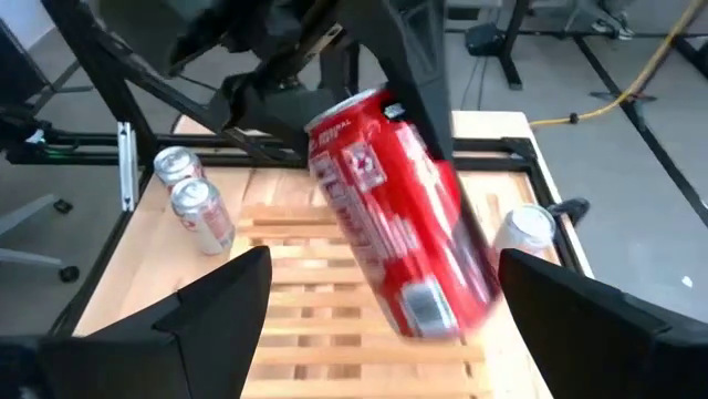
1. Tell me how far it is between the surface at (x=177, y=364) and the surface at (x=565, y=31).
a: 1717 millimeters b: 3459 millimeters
b: 3459 millimeters
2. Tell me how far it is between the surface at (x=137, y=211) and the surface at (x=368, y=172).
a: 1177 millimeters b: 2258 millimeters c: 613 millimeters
c: 613 millimeters
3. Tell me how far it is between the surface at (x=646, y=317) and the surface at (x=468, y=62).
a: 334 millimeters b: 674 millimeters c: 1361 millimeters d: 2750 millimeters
d: 2750 millimeters
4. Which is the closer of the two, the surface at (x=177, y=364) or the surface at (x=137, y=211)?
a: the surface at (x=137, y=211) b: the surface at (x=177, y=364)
b: the surface at (x=177, y=364)
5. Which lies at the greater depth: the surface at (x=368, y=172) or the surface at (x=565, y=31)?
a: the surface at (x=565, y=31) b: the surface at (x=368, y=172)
a: the surface at (x=565, y=31)
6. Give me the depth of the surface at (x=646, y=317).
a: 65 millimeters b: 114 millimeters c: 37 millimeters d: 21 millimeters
a: 65 millimeters
